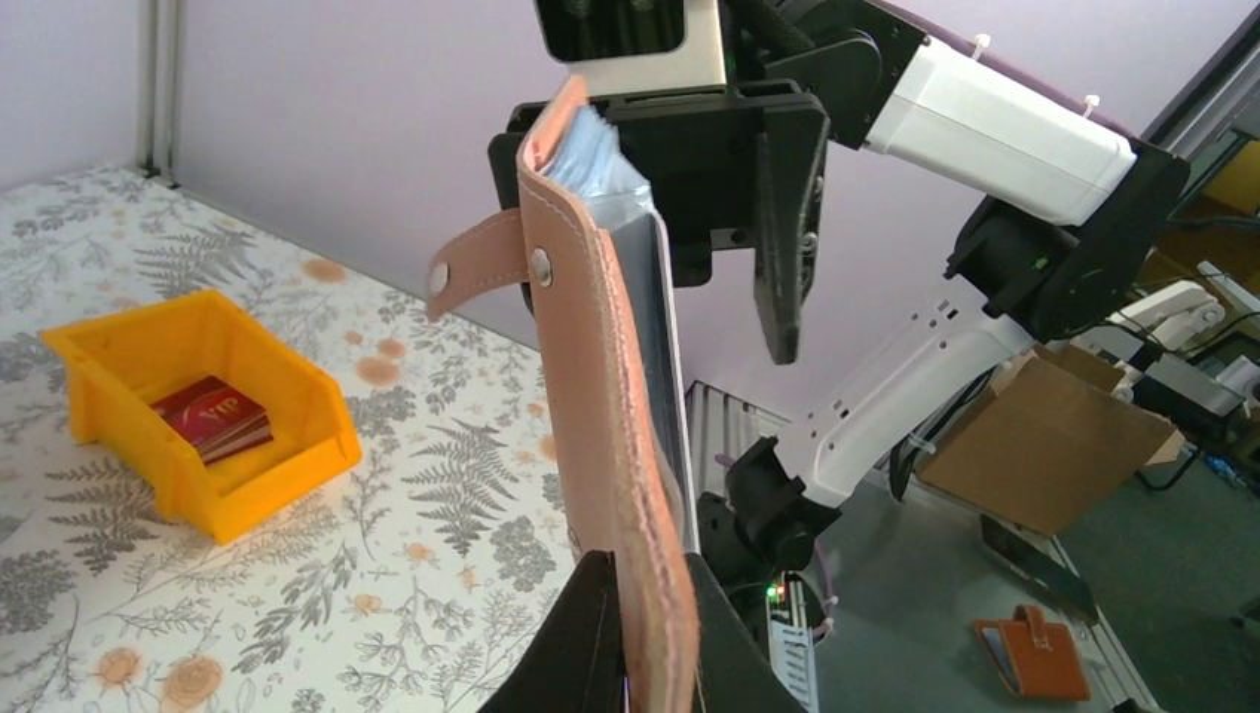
- Would you say the orange bin is wider than 8.9 centimetres?
- Yep
- What's the distance from my viewpoint to the orange bin?
- Roughly 47.3 centimetres
- What is the length of the orange bin at its widest or tallest, whichever is longer?
- Roughly 18.4 centimetres
